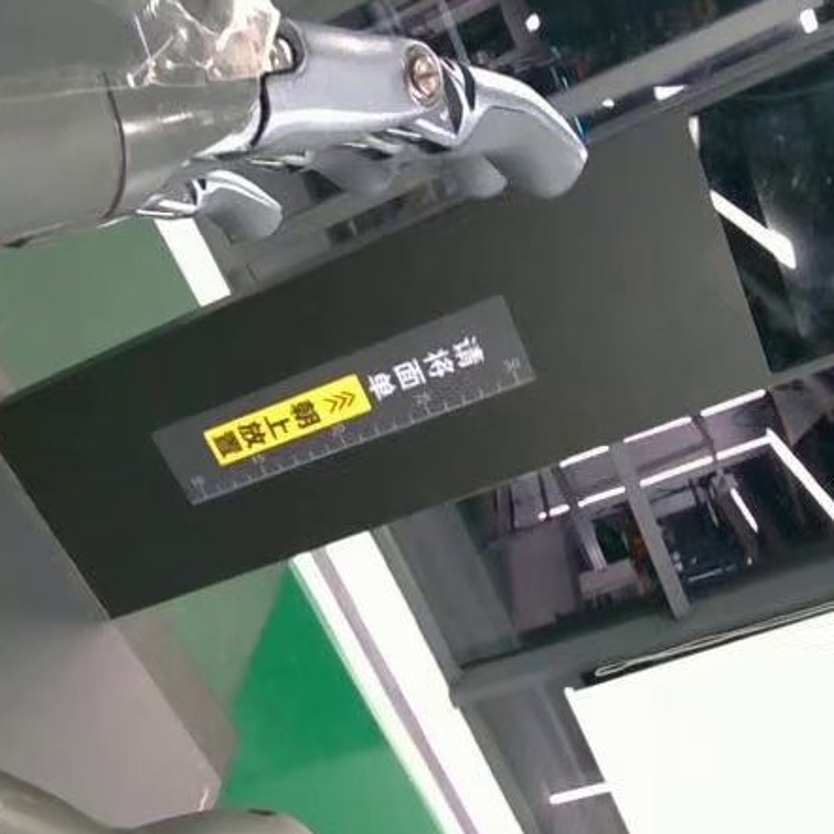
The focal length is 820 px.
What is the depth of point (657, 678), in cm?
286.7
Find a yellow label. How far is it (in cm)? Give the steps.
Location: (309, 413)
Endpoints: (211, 450), (366, 391)
Apparent size = √((366 − 211)² + (450 − 391)²) = 166 px
Real size ≈ 9.3 cm
Distance = focal length × real size ÷ apparent size = 820 × 9.3 ÷ 166 = 45.9 cm
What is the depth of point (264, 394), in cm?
42.8
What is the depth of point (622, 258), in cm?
37.8
